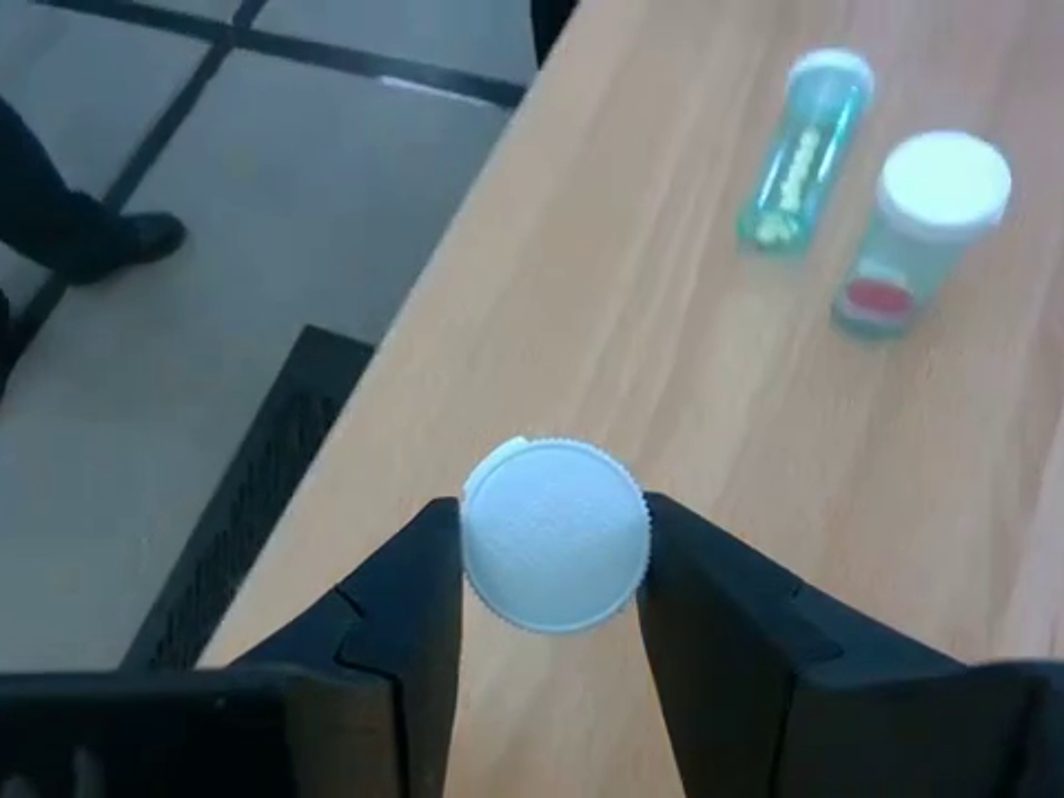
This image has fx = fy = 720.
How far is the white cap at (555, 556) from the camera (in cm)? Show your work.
Real span ≈ 2.6 cm
Edge pixels: (555, 440), (555, 632)
Span in the image = 632 - 440 = 192 px
Depth = focal length × real span / span in the image = 720 × 2.6 / 192 = 9.8 cm
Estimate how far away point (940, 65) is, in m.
0.243
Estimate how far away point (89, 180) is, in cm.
171.9
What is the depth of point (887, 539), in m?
0.190
